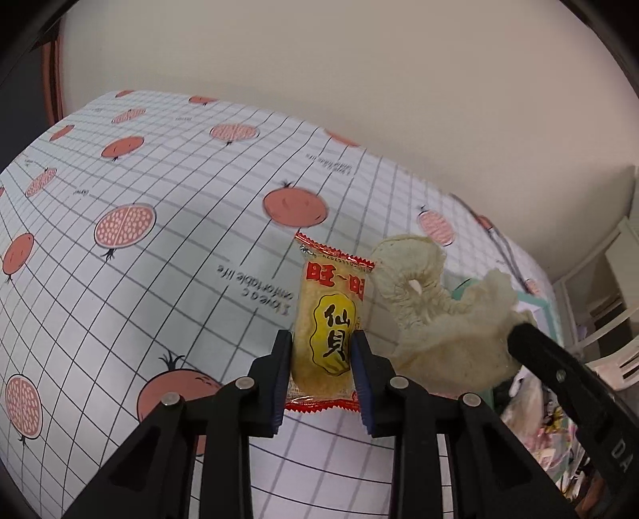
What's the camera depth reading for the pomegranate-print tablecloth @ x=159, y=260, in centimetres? About 17.5 cm from the camera.
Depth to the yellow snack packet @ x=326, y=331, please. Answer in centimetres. Somewhere near 11.4 cm.
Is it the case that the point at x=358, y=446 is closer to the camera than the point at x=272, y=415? no
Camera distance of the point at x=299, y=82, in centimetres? Depth: 34.7 cm.
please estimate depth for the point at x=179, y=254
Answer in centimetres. The point at x=179, y=254 sits about 18.3 cm away.
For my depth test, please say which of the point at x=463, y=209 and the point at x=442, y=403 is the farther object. The point at x=463, y=209 lies farther out.
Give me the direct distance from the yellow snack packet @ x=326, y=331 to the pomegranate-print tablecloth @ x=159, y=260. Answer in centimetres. Roughly 15.5 cm in a straight line.
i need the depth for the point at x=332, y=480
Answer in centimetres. Depth: 12.4 cm.
